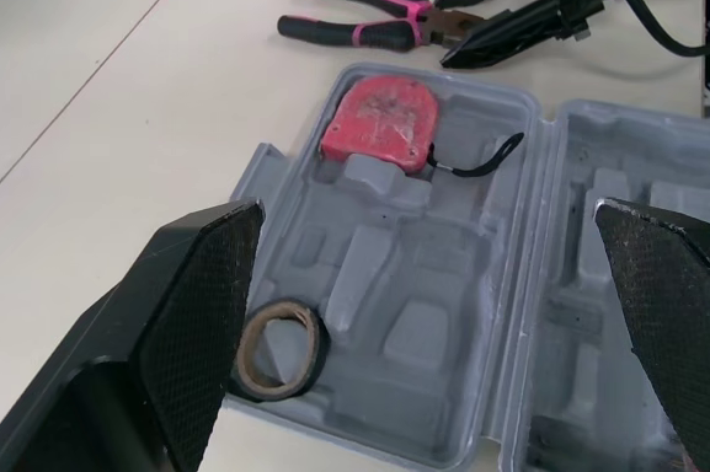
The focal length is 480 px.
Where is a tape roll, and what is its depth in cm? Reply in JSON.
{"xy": [263, 390], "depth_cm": 20.3}
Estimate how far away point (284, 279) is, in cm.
23.7
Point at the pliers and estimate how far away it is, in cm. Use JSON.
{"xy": [418, 25], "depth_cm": 32.1}
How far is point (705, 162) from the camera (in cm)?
25.4
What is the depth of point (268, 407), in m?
0.20
